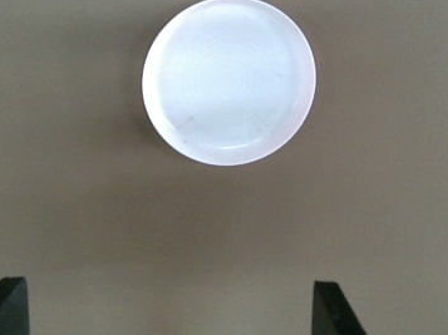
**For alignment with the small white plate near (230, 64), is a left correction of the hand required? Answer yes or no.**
No.

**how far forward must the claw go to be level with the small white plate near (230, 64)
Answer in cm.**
37.2 centimeters.

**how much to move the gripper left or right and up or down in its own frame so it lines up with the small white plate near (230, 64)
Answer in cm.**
Right: 4.0 centimeters / up: 7.3 centimeters.

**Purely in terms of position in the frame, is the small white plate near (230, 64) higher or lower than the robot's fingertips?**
Higher.

